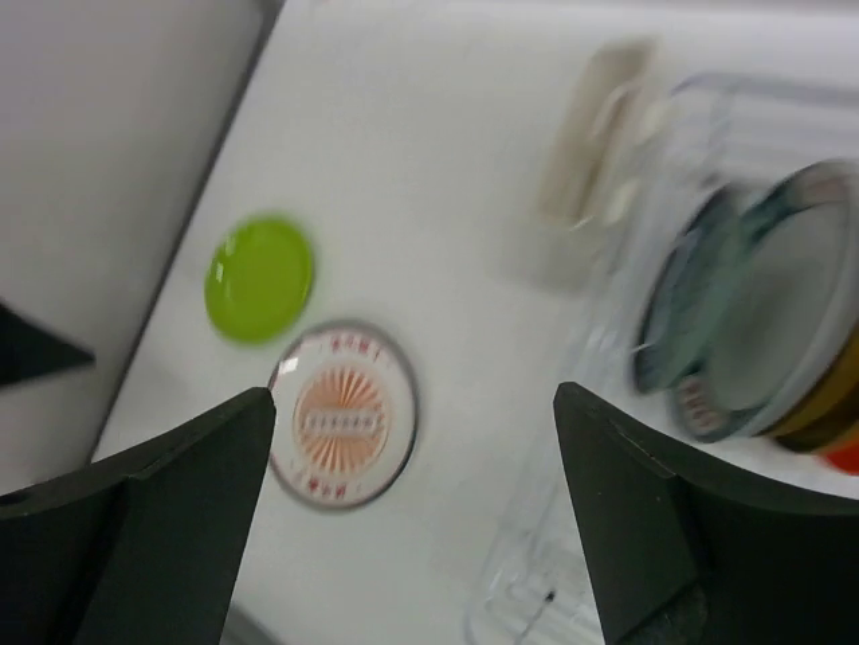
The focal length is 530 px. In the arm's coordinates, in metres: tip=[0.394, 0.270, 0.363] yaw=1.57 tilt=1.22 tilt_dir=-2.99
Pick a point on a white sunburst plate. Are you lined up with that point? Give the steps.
White sunburst plate: pixel (341, 386)
Going straight down, the gripper lands at: (578, 460)
Gap right in the picture ≈ -0.218 m
Gap up in the picture ≈ 0.078 m
Picture right, in the arm's axes = (cos(yaw), sin(yaw)) = (cos(1.57), sin(1.57)) = (0.001, 1.000)
Picture up, in the arm's axes = (-sin(yaw), cos(yaw)) = (-1.000, 0.001)
Move = gap right × picture right + gap up × picture up = -0.218 × (0.001, 1.000) + 0.078 × (-1.000, 0.001) = (-0.078, -0.218) m
Target = tip + move = (0.394, 0.270) + (-0.078, -0.218) = (0.316, 0.052) m
Distance to move = √((-0.078)² + (-0.218)²) = 0.232 m
Lined up (within 0.02 m)? 0.232 ≥ 0.02, so no
